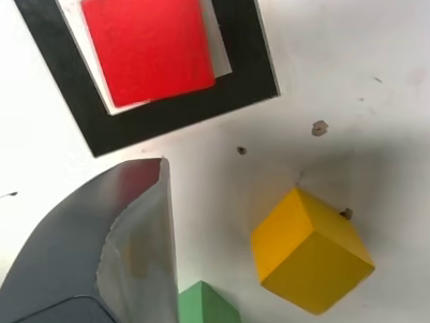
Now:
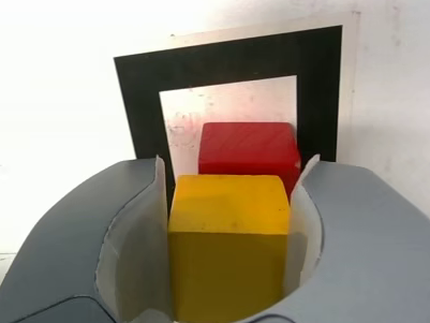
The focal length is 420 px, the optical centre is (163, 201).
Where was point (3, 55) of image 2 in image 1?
out of view
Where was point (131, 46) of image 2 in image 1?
out of view
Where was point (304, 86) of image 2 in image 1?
out of view
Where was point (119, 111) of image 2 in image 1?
[6, 1]
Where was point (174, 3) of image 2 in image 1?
out of view
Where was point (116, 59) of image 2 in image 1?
out of view
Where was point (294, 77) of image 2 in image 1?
out of view
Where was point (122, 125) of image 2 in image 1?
[15, 18]
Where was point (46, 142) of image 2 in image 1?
out of view
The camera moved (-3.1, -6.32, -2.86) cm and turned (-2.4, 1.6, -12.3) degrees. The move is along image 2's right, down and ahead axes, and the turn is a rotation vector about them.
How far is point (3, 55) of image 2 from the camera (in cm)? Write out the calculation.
Same point in image 1: out of view, so can't triangulate
Depth by eye ≈ 19.6 cm
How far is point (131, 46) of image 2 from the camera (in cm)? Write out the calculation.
Same point in image 1: out of view, so can't triangulate
Depth by eye ≈ 18.6 cm
